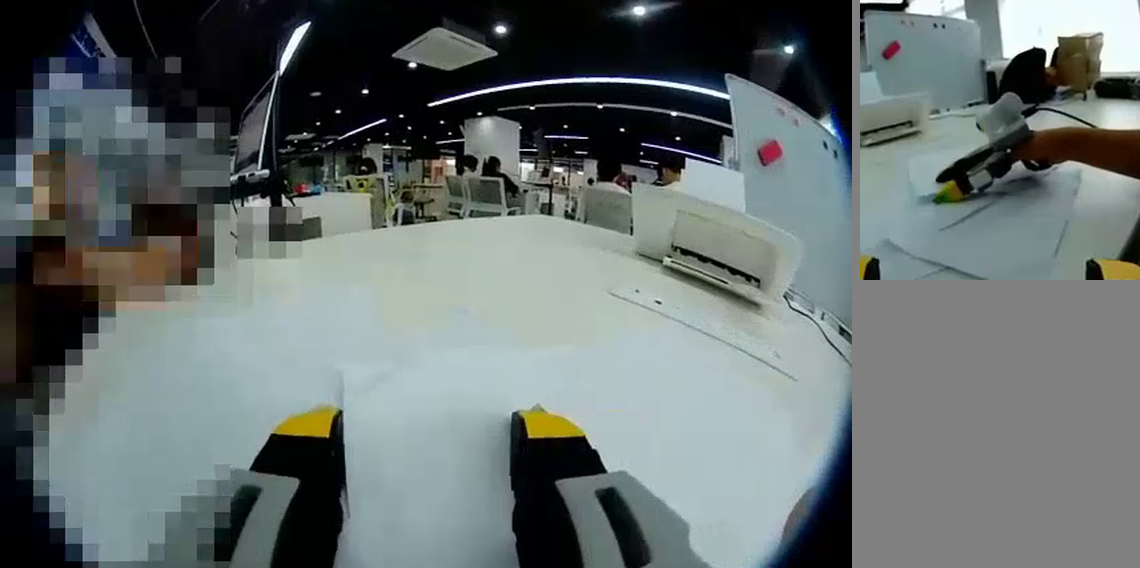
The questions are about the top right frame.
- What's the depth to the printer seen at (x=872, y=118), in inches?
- Somewhere near 33.9 in.
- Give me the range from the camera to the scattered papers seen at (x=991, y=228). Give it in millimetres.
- The depth is 314 mm.
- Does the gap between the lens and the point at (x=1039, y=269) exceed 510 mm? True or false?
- False.
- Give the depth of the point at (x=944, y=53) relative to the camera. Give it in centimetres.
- Looks like 153.0 cm.
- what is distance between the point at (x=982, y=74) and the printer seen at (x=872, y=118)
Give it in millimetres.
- It comes to 1099 mm.
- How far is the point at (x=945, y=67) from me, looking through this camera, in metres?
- I'd estimate 1.545 m.
